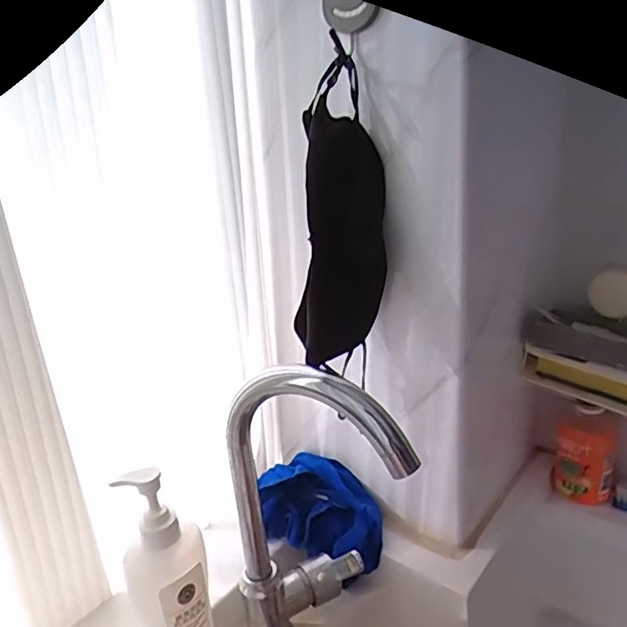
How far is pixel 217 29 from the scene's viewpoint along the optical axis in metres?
0.524

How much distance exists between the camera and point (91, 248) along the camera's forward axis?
67.4 cm

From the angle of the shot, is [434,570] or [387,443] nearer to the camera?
[387,443]

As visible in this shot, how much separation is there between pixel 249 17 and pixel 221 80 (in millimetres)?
80

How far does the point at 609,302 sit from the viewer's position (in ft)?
2.059

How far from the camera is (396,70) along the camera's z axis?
0.499m

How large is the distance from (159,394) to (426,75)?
1.577ft

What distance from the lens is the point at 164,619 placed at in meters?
0.452

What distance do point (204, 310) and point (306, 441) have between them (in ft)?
0.746

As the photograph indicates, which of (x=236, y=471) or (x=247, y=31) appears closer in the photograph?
(x=236, y=471)

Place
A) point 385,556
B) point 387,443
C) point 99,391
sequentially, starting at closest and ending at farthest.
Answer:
point 387,443 < point 385,556 < point 99,391

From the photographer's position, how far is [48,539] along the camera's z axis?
0.514 meters

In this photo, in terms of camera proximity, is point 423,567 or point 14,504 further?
point 423,567

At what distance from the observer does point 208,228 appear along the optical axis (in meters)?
0.618

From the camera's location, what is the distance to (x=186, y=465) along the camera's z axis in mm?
692

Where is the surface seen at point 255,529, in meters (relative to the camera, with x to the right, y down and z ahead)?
(-0.055, 0.204, 0.526)

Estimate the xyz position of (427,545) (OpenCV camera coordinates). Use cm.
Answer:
(12.9, 26.2, 63.2)

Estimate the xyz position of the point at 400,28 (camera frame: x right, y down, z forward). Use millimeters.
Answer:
(75, -245, 480)

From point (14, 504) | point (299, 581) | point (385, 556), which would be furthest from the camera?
point (385, 556)

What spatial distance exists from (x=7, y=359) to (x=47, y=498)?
14.4 cm

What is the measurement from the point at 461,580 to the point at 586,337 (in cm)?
29.0

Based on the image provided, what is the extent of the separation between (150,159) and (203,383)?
27.1 centimetres

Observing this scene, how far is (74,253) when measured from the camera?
2.229 feet
